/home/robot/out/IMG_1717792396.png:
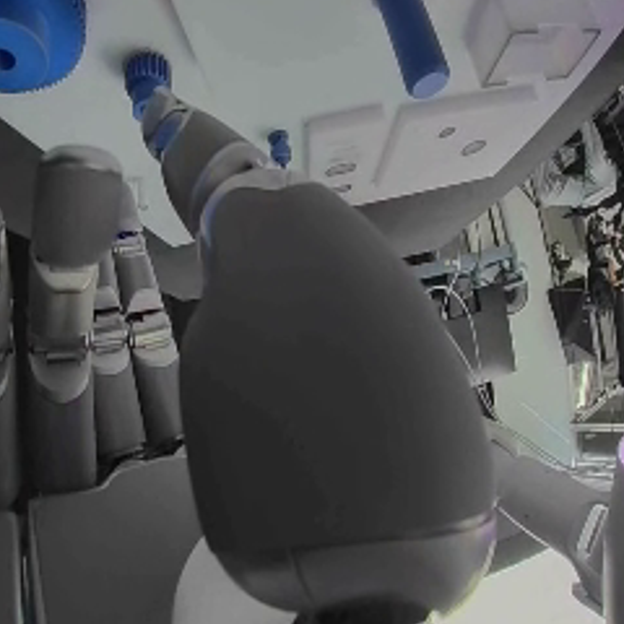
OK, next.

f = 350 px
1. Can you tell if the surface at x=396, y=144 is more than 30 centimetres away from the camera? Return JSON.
{"value": false}
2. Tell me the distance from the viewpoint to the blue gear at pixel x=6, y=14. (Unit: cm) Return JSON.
{"value_cm": 6.2}
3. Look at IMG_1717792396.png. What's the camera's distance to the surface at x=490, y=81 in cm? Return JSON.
{"value_cm": 16.9}
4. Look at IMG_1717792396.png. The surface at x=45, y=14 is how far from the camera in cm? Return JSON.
{"value_cm": 7.5}
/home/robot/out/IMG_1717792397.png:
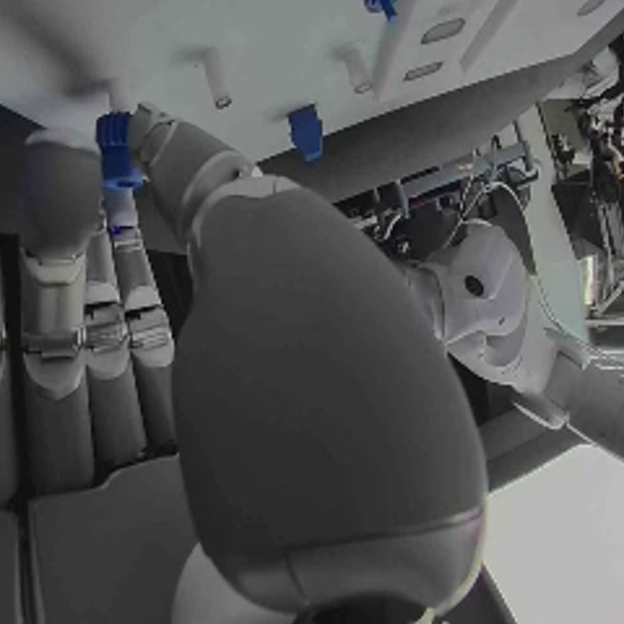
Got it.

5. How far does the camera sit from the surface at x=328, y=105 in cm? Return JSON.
{"value_cm": 21.3}
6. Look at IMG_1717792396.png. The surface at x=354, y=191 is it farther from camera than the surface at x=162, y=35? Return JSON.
{"value": true}
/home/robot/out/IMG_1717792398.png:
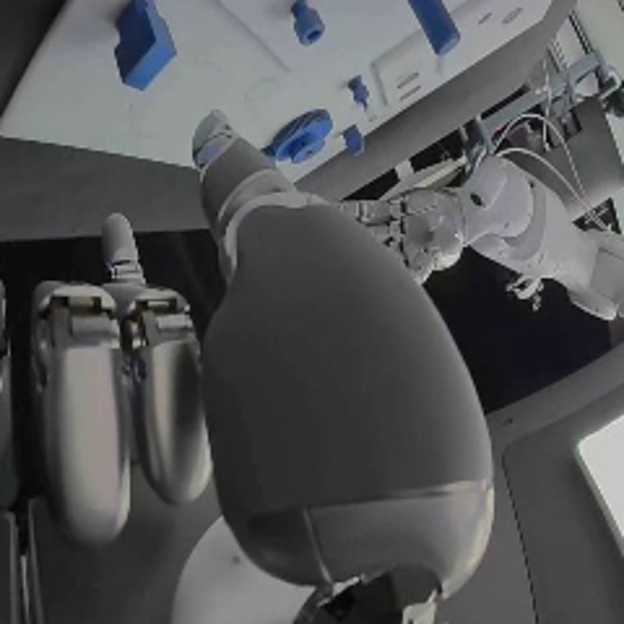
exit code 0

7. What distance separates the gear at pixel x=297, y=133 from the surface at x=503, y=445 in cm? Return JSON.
{"value_cm": 237.3}
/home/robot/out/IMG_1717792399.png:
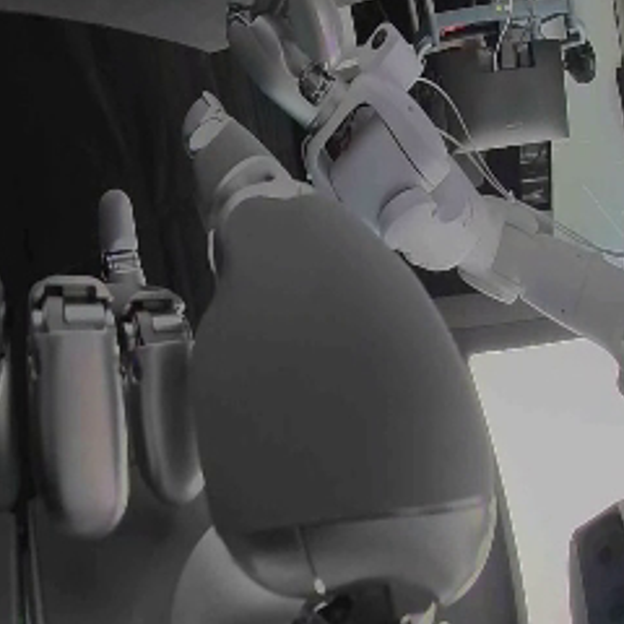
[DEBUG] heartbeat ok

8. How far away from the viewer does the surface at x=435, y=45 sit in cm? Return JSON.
{"value_cm": 124.1}
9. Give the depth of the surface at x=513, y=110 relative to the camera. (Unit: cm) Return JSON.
{"value_cm": 134.7}
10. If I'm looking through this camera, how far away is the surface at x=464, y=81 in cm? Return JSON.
{"value_cm": 147.9}
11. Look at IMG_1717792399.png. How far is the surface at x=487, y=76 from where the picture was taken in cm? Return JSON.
{"value_cm": 139.8}
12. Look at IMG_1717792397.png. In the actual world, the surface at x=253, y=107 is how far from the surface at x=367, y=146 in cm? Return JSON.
{"value_cm": 21.4}
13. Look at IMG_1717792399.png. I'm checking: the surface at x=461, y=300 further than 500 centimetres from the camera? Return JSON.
{"value": false}
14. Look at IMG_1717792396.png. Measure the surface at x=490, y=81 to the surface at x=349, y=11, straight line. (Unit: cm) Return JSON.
{"value_cm": 9.6}
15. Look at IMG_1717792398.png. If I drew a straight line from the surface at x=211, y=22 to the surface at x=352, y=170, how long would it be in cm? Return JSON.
{"value_cm": 51.0}
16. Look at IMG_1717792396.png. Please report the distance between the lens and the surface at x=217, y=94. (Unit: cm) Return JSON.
{"value_cm": 16.2}
